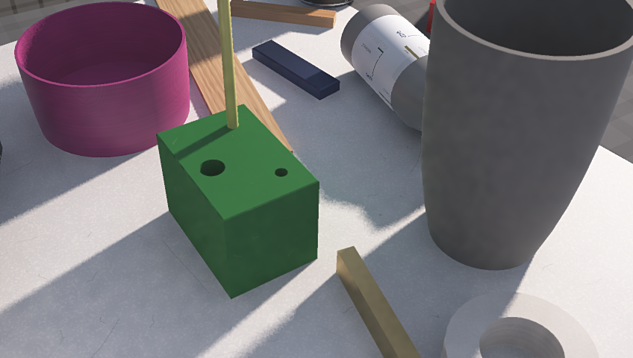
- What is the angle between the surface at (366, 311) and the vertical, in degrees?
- Roughly 0°.
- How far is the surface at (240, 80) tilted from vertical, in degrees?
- Roughly 90°.
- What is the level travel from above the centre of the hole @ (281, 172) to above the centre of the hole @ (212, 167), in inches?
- Roughly 1.2 in.
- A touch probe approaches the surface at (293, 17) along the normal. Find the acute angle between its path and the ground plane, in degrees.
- Roughly 1°.
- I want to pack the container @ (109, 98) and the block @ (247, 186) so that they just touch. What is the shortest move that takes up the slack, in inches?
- Roughly 1.9 in.
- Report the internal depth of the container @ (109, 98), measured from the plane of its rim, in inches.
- Roughly 1.5 in.
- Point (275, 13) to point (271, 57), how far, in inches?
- Roughly 2.4 in.
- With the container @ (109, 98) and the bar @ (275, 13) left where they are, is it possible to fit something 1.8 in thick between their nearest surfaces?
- Yes.
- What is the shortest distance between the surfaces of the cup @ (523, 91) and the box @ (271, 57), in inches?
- Roughly 4.0 in.
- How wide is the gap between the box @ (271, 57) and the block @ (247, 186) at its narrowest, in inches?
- Roughly 3.1 in.
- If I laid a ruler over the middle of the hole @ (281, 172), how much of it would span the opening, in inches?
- Roughly 0.2 in.
